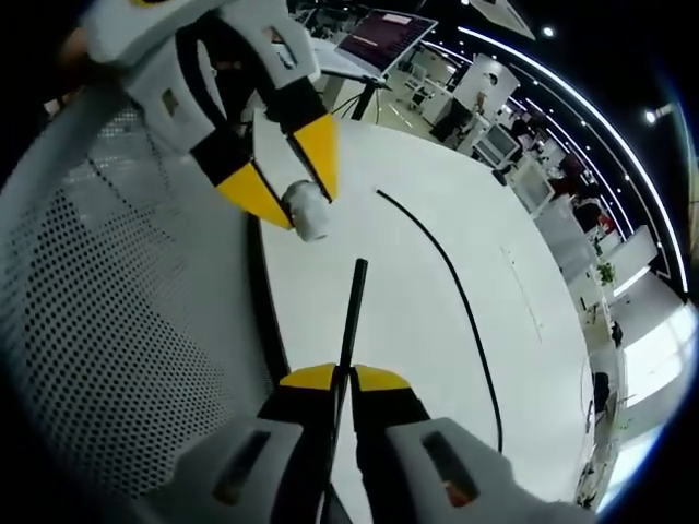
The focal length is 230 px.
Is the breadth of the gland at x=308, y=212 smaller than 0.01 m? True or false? False.
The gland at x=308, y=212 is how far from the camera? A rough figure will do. It's roughly 11 cm from the lens.
